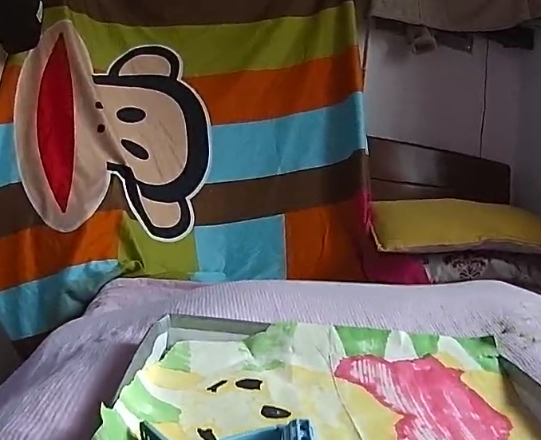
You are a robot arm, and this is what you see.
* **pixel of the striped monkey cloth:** (182, 125)
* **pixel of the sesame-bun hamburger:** sesame-bun hamburger not found
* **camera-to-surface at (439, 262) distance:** 4 feet
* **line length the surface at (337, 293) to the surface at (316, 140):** 4 feet
